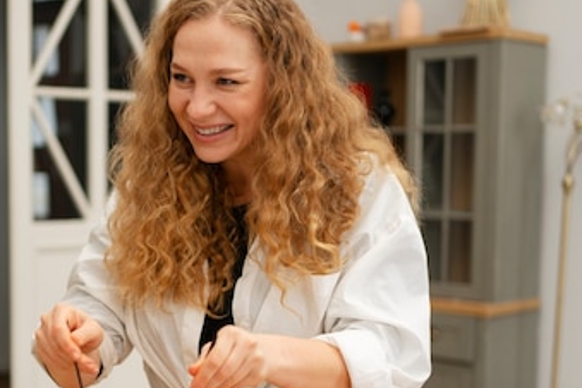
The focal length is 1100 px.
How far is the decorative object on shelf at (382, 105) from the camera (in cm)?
501.6
